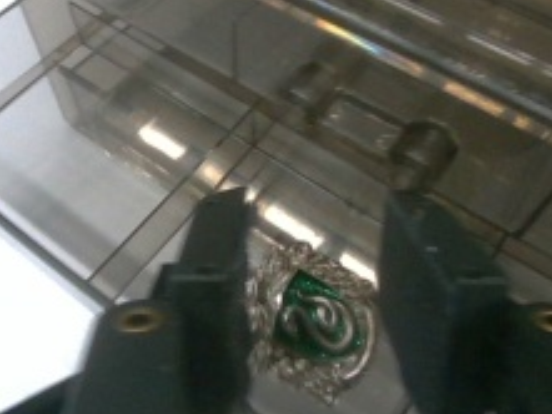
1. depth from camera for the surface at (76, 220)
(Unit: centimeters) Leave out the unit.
18.9
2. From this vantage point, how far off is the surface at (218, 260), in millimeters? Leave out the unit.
79
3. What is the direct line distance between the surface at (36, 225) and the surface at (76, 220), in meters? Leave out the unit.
0.014
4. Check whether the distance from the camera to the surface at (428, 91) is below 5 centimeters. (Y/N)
N
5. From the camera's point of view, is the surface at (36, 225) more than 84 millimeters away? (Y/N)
Y
